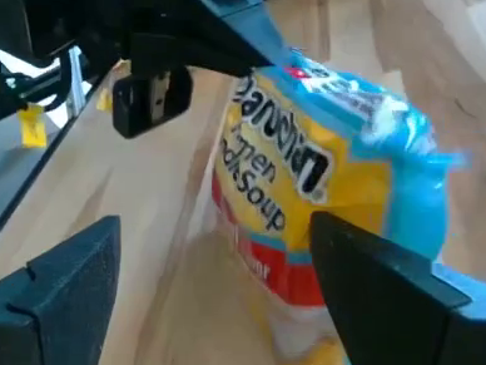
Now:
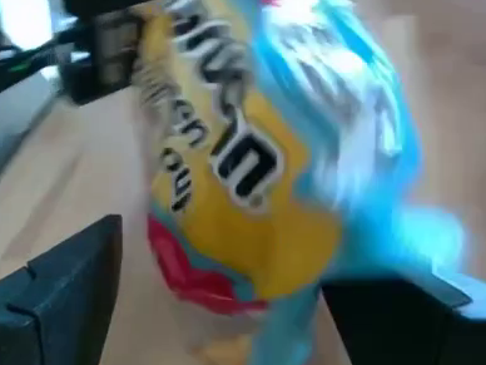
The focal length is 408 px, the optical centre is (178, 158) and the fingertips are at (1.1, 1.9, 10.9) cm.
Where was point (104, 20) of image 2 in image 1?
[157, 74]
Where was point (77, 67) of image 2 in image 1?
[134, 107]
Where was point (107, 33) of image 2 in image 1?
[156, 82]
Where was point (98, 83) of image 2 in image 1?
[148, 120]
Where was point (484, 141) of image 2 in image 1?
[471, 178]
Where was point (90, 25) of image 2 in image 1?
[146, 76]
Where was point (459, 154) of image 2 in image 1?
[450, 188]
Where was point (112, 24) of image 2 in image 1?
[160, 76]
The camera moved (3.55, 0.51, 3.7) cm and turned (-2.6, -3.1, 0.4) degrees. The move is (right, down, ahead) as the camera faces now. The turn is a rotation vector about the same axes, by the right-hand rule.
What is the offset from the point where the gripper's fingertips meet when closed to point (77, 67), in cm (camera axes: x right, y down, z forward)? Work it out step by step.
In image 1: (134, 107)
Lens distortion: small
With the camera's turn undone = (134, 107) rotated by (2.6, 3.1, -0.4) degrees = (156, 89)
Parallax in x = 156 − 77 = 79 px
Pixels from centre = 156 − 178 = -22 px
Depth = (focal length × move right − pixels from centre × move ahead) / parallax = (408 × 3.55 − (-22) × 3.7) / 79 = (1448.4 − (-81.4)) / 79 = 1529.8 / 79 = 19.4 cm
Right of the camera = (x − centre x) × depth / focal length = (77 − 178) × 19.4 / 408 = -4.8 cm
Down from the camera = (y − centre y) × depth / focal length = (67 − 158) × 19.4 / 408 = -4.3 cm
Offset = (right, down, depth) − fingertips = (-4.8, -4.3, 19.4) − (1.1, 1.9, 10.9) = (-5.9, -6.2, 8.5) cm
Would closing now pinch that exact spot? no
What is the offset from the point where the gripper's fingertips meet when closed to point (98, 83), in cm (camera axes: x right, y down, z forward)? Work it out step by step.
In image 1: (148, 120)
Lens distortion: small
With the camera's turn undone = (148, 120) rotated by (2.6, 3.1, -0.4) degrees = (170, 101)
Parallax in x = 170 − 98 = 72 px
Pixels from centre = 170 − 178 = -8 px
Depth = (focal length × move right − pixels from centre × move ahead) / parallax = (408 × 3.55 − (-8) × 3.7) / 72 = (1448.4 − (-29.6)) / 72 = 1478 / 72 = 20.5 cm
Right of the camera = (x − centre x) × depth / focal length = (98 − 178) × 20.5 / 408 = -4.0 cm
Down from the camera = (y − centre y) × depth / focal length = (83 − 158) × 20.5 / 408 = -3.8 cm
Offset = (right, down, depth) − fingertips = (-4.0, -3.8, 20.5) − (1.1, 1.9, 10.9) = (-5.1, -5.7, 9.6) cm
Would closing now pinch that exact spot? no
